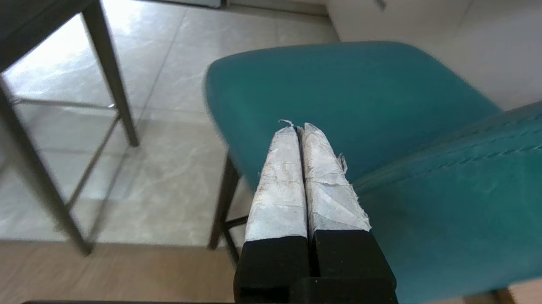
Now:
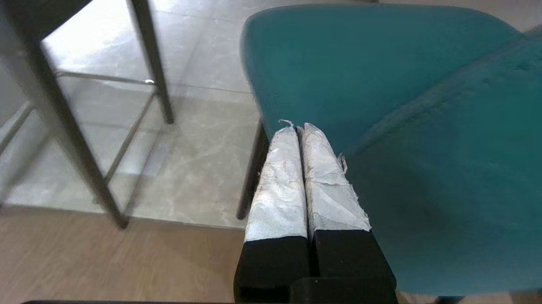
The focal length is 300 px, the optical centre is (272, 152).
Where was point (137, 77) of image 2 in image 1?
[100, 102]
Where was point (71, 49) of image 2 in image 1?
[27, 76]
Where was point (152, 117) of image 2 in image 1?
[116, 141]
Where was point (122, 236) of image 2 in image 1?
[86, 263]
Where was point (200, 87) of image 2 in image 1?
[164, 109]
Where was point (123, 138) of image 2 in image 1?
[86, 164]
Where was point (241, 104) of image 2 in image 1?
[206, 125]
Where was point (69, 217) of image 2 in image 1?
[28, 248]
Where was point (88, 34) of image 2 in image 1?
[48, 59]
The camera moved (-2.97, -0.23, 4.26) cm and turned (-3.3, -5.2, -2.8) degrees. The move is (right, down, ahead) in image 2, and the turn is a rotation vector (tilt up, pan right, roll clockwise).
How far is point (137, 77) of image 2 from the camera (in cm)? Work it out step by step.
Same point in image 1: (100, 102)
Lens distortion: small
Corrected for the turn = (100, 102) rotated by (3.3, 5.2, 2.8) degrees = (136, 79)
Disparity in y = 79 - 77 = 2 px, too small to triangulate
Depth by eye ~ 124.4 cm
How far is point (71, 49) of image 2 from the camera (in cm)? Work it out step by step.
Same point in image 1: (27, 76)
Lens distortion: too large to triangulate
Depth by eye ~ 130.5 cm
